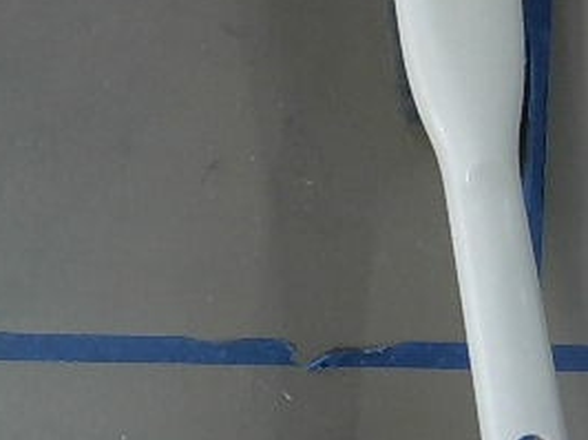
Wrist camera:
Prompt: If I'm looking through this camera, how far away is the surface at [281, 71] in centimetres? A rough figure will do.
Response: around 36 centimeters

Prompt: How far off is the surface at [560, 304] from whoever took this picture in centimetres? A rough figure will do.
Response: around 37 centimeters

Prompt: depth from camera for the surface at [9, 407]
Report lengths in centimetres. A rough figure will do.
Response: around 37 centimeters

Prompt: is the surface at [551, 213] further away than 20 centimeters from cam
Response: yes

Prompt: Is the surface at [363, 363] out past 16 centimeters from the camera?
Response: yes

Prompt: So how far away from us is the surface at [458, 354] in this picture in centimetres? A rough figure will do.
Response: around 37 centimeters

